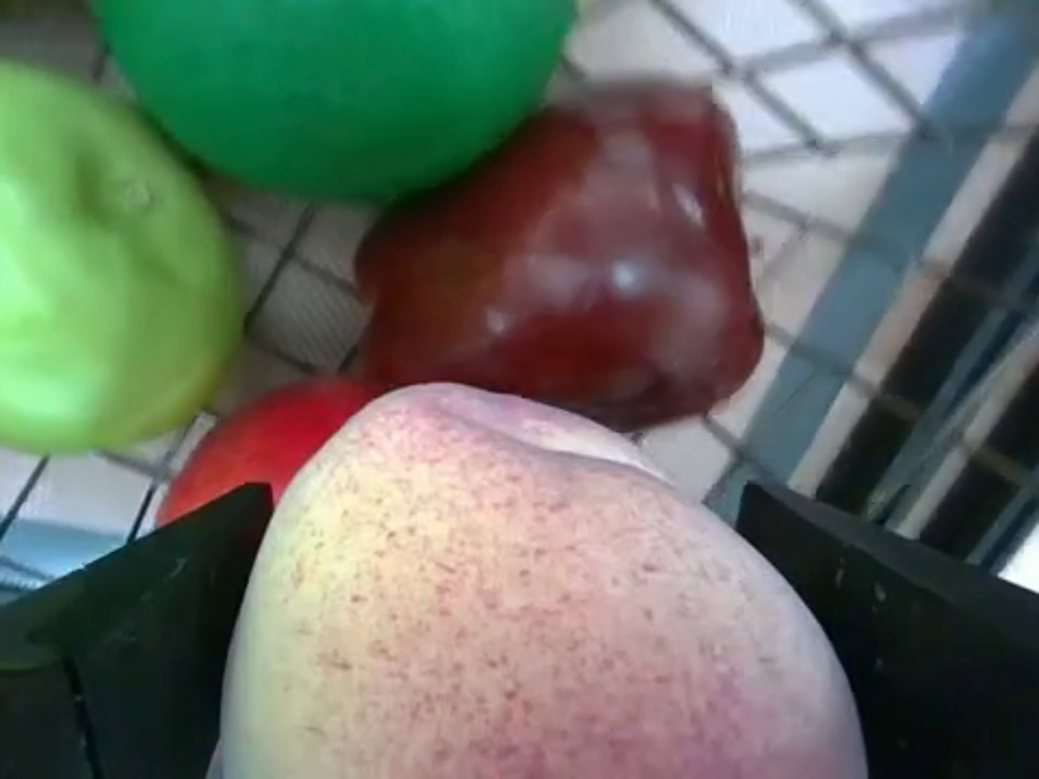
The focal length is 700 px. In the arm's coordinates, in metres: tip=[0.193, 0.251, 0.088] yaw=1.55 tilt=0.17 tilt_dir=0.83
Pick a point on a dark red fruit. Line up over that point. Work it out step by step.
Dark red fruit: at (576, 239)
Where the gripper would land: (468, 401)
Error right in the image: about 0.019 m
Error up in the image: about 0.033 m
Image right, in the arm's axes = (cos(yaw), sin(yaw)) = (cos(1.55), sin(1.55)) = (0.021, 1.000)
Image up, in the arm's axes = (-sin(yaw), cos(yaw)) = (-1.000, 0.021)
Move = error right * image right + error up * image up = 0.019 * (0.021, 1.000) + 0.033 * (-1.000, 0.021) = (-0.033, 0.020) m
Target = tip + move = (0.193, 0.251) + (-0.033, 0.020) = (0.160, 0.271) m
Length of the move = sqrt((-0.033)^2 + 0.020^2) = 0.039 m
Lined up to begin with (within 0.02 m)? 0.039 >= 0.02, so no
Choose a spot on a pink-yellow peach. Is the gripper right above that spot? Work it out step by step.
Pink-yellow peach: at (522, 585)
Where the gripper would land: (468, 401)
Error right in the image: about -0.006 m, after correcting for the viewing angle (in raw pixels, the point is right of the landing spot)
Error up in the image: about 0.017 m, after correcting for the viewing angle (in raw pixels, the point is below the landing spot)
Image right, in the arm's axes = (cos(yaw), sin(yaw)) = (cos(1.55), sin(1.55)) = (0.021, 1.000)
Image up, in the arm's axes = (-sin(yaw), cos(yaw)) = (-1.000, 0.021)
Move = error right * image right + error up * image up = -0.006 * (0.021, 1.000) + 0.017 * (-1.000, 0.021) = (-0.017, -0.006) m
Target = tip + move = (0.193, 0.251) + (-0.017, -0.006) = (0.176, 0.245) m
Length of the move = sqrt((-0.017)^2 + (-0.006)^2) = 0.018 m
Lined up (within 0.02 m)? 0.018 < 0.02, so yes
